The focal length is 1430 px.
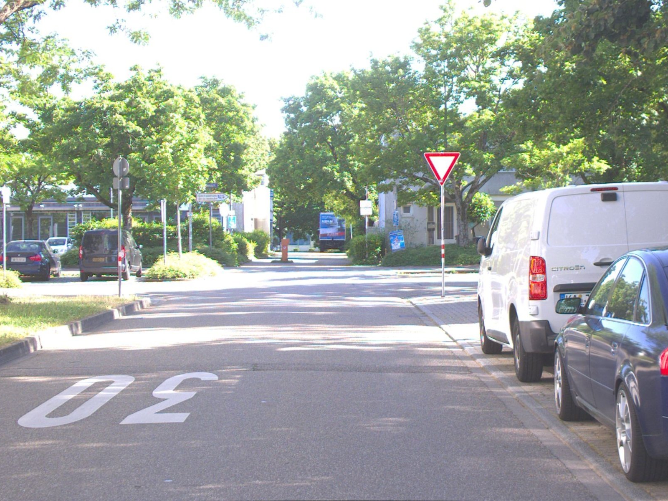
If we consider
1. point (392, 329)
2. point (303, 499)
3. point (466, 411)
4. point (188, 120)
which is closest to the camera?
point (303, 499)

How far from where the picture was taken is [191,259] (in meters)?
49.9

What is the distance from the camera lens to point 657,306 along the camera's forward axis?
8.76m

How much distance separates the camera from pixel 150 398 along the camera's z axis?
13160mm

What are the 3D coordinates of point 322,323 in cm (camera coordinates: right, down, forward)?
(-17, 116, 2282)

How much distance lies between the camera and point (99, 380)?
14848 mm

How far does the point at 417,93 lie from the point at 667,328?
166ft

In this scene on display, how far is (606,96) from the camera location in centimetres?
3613

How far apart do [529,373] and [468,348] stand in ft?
15.2

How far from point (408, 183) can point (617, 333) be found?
55.1 metres

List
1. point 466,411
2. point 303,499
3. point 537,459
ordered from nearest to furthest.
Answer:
point 303,499 → point 537,459 → point 466,411

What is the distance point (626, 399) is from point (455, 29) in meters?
52.7

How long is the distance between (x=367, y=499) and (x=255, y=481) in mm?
771

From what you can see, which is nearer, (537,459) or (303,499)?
(303,499)

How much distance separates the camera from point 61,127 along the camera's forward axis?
5558cm

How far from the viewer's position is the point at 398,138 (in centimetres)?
6277

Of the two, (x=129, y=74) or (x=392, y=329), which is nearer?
(x=392, y=329)

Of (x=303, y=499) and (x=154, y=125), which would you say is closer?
(x=303, y=499)

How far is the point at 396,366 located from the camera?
16205 millimetres

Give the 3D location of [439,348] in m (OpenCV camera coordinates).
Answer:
(1.38, 1.27, 18.73)

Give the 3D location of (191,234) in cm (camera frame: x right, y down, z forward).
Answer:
(-623, -69, 6251)

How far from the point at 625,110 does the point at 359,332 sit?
16963 mm

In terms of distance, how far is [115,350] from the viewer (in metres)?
18.5
